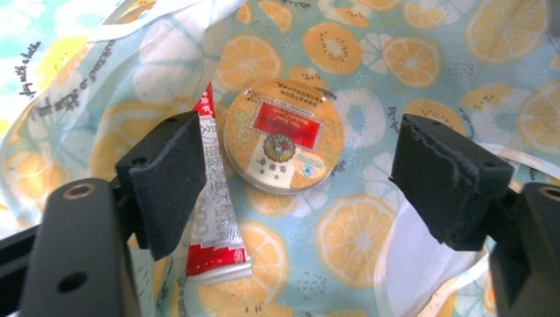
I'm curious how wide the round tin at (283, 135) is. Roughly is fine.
Probably around 7 cm.
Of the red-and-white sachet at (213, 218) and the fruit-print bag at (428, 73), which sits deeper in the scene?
The fruit-print bag lies farther out.
